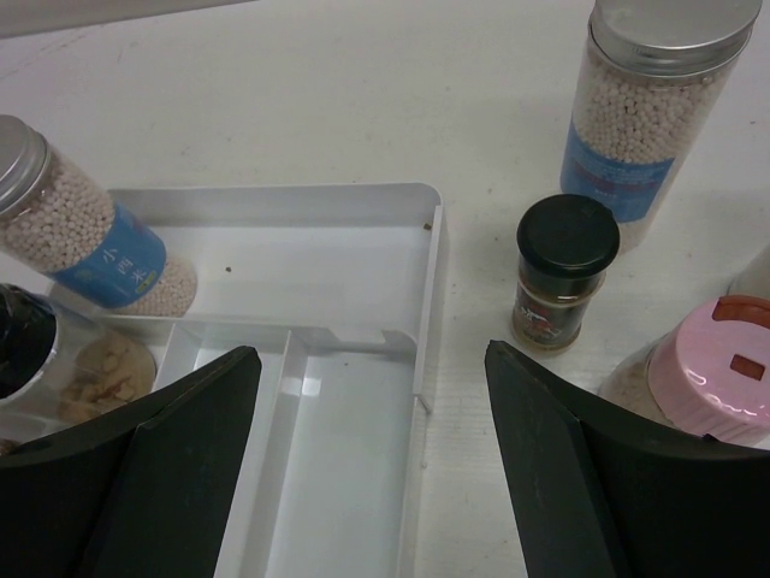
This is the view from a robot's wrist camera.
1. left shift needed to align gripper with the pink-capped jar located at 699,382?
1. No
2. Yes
1
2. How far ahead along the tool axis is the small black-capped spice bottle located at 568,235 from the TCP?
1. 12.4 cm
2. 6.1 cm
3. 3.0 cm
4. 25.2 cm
2
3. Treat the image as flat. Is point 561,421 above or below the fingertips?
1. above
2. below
2
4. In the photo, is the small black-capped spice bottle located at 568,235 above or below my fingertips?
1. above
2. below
1
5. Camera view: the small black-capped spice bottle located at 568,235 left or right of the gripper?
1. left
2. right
2
